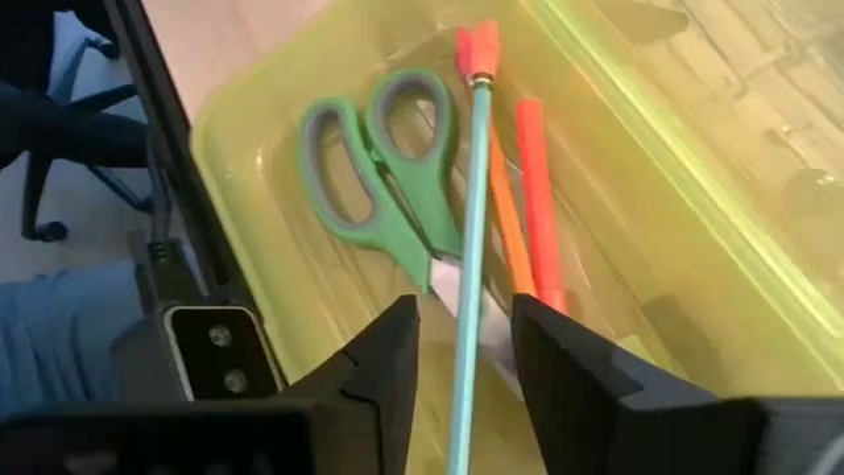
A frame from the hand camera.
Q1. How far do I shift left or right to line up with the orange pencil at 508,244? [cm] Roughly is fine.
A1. right by 2 centimeters

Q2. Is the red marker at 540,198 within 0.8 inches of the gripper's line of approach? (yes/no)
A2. no

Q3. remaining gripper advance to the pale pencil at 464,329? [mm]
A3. 32 millimeters

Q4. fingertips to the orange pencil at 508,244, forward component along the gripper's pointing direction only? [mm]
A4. 56 millimeters

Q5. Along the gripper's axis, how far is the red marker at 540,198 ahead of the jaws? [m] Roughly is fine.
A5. 0.06 meters

